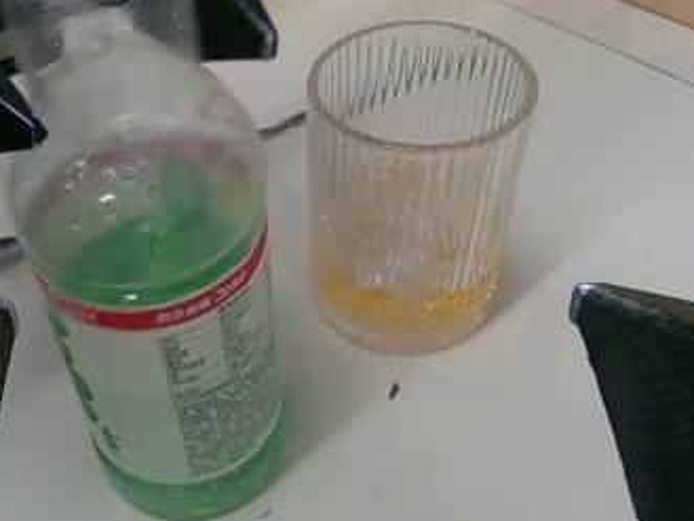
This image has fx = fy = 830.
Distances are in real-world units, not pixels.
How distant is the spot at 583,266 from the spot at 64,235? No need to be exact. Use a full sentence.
The estimated distance from the spot at 583,266 to the spot at 64,235 is 0.22 meters.
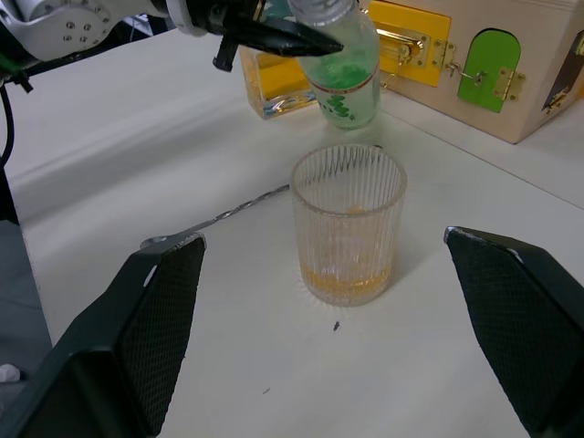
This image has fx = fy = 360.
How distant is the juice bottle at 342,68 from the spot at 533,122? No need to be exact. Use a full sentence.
The estimated distance from the juice bottle at 342,68 to the spot at 533,122 is 0.21 meters.
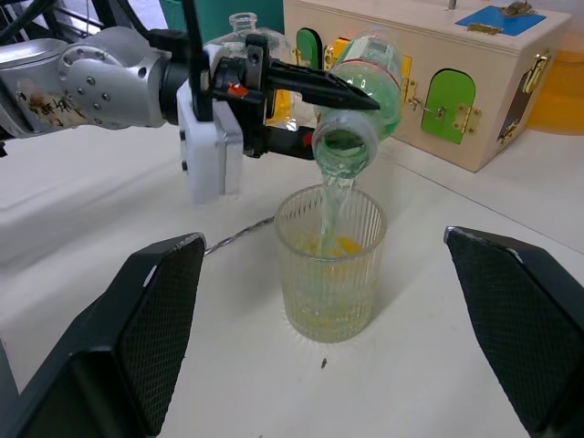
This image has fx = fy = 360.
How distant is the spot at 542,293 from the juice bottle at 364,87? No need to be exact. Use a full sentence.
The estimated distance from the spot at 542,293 to the juice bottle at 364,87 is 0.21 meters.
